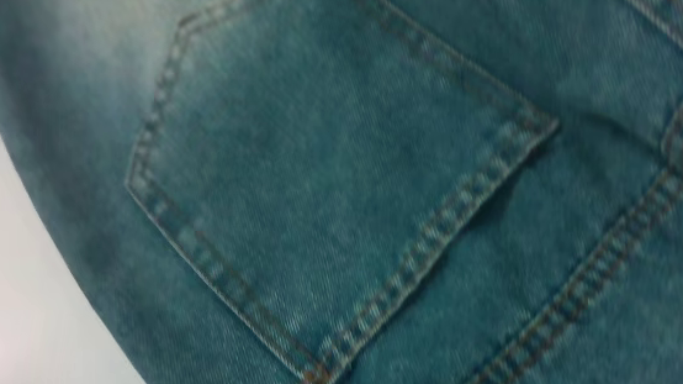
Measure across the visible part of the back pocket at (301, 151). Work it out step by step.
Actual span ≈ 11.7 cm
Opposite edges: (197, 271), (414, 22)
Span in pixels = √((414 − 197)² + (271 − 22)²) = 330 px
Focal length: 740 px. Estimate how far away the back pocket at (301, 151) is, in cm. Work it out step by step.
Depth = focal length × actual span / span in pixels = 740 × 11.7 / 330 = 26.2 cm
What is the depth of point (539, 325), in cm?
22.9
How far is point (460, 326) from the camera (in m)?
0.24
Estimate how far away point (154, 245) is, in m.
0.28
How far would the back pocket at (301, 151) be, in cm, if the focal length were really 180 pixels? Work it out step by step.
Depth = focal length × actual span / span in pixels = 180 × 11.7 / 330 = 6.4 cm
